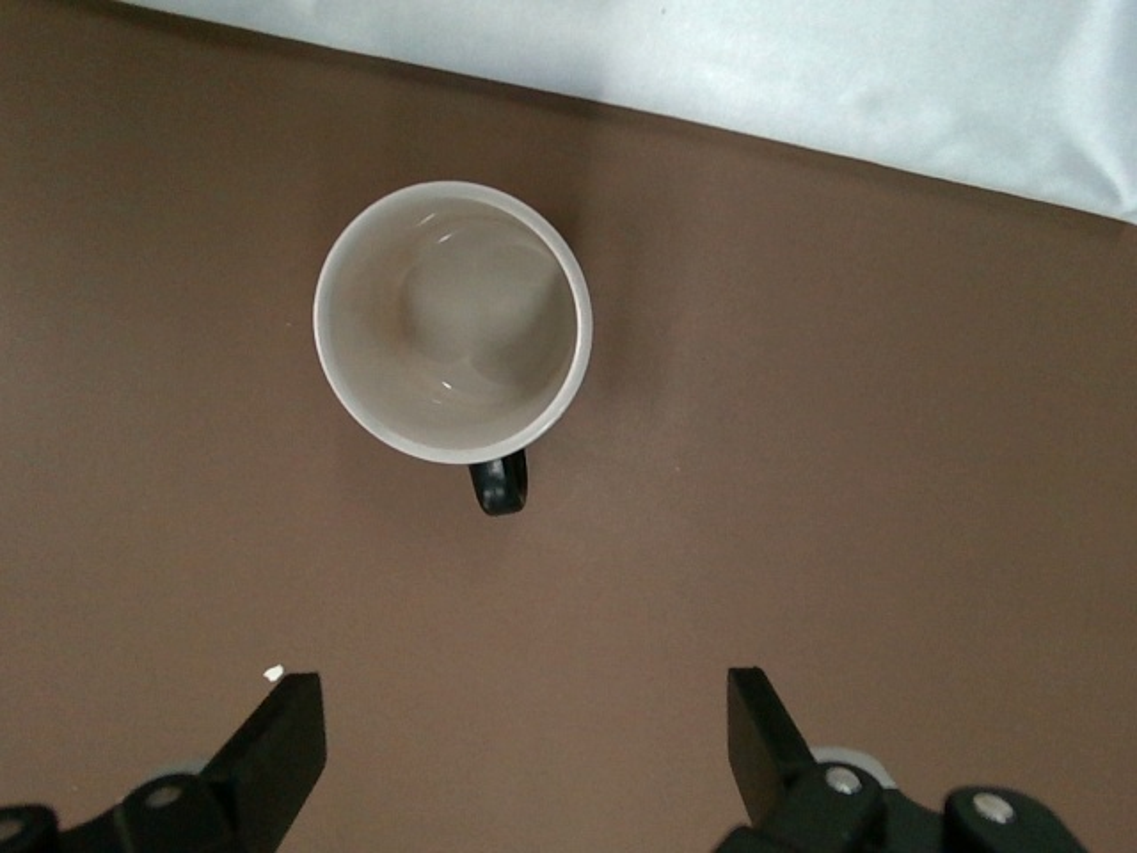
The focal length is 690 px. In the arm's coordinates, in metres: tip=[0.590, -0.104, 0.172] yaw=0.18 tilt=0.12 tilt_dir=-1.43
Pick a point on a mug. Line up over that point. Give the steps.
Mug: at (453, 324)
Spot straight below the gripper: (548, 469)
Offset right in the picture ≈ -0.042 m
Offset up in the picture ≈ 0.071 m
Picture right, in the arm's axes = (cos(yaw), sin(yaw)) = (cos(0.18), sin(0.18)) = (0.984, 0.179)
Picture up, in the arm's axes = (-sin(yaw), cos(yaw)) = (-0.179, 0.984)
Move = offset right * picture right + offset up * picture up = -0.042 * (0.984, 0.179) + 0.071 * (-0.179, 0.984) = (-0.054, 0.062) m
Goal = tip + move = (0.590, -0.104) + (-0.054, 0.062) = (0.536, -0.042) m
Length of the move = sqrt((-0.054)^2 + 0.062^2) = 0.082 m
Lined up to begin with (within 0.02 m)? 0.082 >= 0.02, so no
